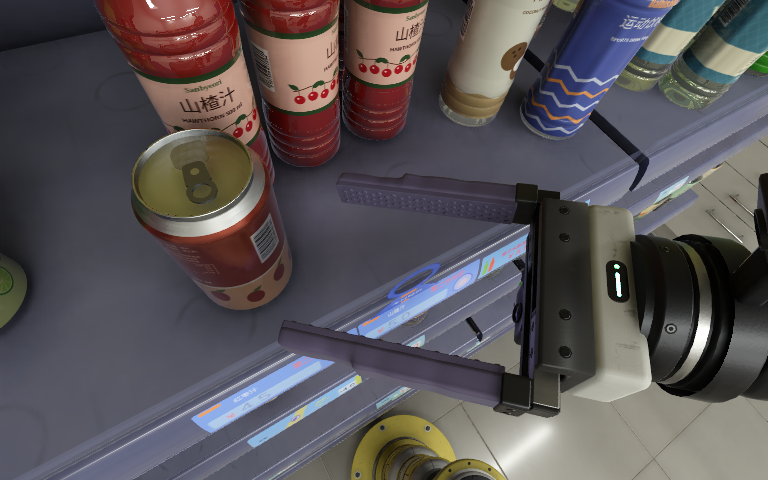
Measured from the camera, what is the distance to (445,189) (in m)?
0.199

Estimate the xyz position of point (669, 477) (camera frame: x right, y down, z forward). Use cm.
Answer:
(119.9, 99.7, 154.7)

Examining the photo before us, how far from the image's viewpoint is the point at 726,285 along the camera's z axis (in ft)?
0.442

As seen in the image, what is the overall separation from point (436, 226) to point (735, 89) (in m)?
0.454

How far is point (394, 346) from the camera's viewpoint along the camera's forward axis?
0.523ft

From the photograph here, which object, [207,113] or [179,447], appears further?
[179,447]

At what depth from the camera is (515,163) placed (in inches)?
14.33

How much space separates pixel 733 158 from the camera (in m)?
1.616

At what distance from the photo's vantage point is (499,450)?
5.019ft

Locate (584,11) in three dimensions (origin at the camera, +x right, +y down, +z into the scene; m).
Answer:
(0.159, -0.181, 0.292)

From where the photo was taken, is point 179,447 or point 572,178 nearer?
point 179,447

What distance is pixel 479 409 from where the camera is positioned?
5.241ft

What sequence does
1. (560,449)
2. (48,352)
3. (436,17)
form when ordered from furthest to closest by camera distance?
(560,449), (436,17), (48,352)

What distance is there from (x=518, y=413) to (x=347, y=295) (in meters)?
0.160

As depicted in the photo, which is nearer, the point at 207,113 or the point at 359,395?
the point at 207,113

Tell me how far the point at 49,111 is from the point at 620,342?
1.533ft

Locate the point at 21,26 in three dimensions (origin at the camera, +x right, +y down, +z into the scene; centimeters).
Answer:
(-36.2, -21.3, 36.8)

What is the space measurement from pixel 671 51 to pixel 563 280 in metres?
0.396

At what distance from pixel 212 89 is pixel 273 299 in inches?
5.75

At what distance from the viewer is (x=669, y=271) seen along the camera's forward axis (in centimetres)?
14.0

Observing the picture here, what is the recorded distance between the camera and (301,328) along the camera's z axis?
6.62 inches

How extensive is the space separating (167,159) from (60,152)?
0.220m

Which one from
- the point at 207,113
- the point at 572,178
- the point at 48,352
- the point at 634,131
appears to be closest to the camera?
the point at 207,113
